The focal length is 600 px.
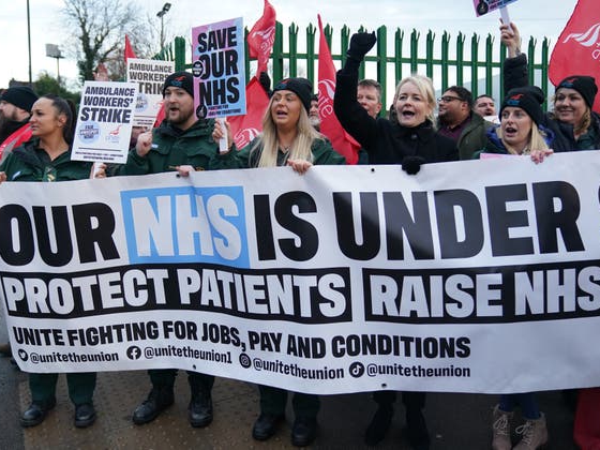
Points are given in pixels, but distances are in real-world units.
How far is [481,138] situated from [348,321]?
218 centimetres

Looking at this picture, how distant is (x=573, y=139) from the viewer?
12.4ft

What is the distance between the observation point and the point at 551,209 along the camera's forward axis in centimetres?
291

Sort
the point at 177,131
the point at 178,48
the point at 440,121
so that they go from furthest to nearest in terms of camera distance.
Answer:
1. the point at 178,48
2. the point at 440,121
3. the point at 177,131

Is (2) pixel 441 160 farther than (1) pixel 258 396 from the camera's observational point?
No

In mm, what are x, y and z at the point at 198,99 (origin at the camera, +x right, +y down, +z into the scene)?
(-603, -751, 3592)

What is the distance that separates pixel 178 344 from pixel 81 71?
3534 centimetres

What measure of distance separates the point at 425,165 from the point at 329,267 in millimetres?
712

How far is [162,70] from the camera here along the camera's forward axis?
629 centimetres

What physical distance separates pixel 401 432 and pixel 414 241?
1.24 m

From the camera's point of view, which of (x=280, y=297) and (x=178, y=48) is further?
(x=178, y=48)

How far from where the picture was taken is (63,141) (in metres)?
3.85

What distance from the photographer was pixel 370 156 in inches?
141

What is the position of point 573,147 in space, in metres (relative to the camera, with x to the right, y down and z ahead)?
(1.72, -0.49, 3.73)

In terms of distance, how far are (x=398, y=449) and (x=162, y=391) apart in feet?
4.96

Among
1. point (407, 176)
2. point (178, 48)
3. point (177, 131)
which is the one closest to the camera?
point (407, 176)

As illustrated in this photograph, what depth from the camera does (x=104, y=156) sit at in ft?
11.5

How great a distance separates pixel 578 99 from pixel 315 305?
2.25 metres

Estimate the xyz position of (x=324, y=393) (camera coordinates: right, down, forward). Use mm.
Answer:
(124, 865, 3070)

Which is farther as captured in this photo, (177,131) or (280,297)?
(177,131)

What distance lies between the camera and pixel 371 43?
10.8 feet

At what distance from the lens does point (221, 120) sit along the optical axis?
348cm

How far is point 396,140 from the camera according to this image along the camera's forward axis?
349 cm
